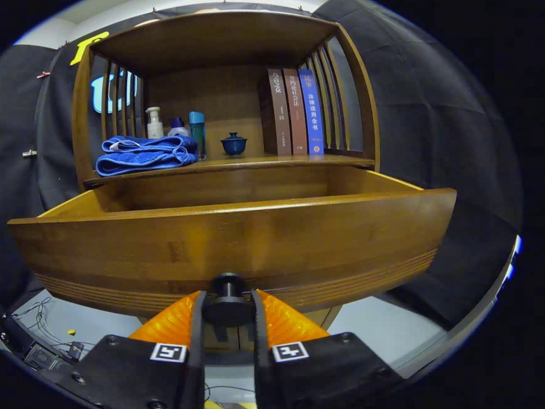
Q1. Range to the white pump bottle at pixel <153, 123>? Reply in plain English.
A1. I'd say 417 millimeters.

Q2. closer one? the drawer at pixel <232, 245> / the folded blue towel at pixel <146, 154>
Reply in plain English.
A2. Going with the drawer.

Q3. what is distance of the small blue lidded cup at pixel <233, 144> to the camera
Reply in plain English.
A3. Roughly 490 millimeters from the viewpoint.

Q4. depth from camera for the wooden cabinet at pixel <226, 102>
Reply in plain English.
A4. About 547 millimeters.

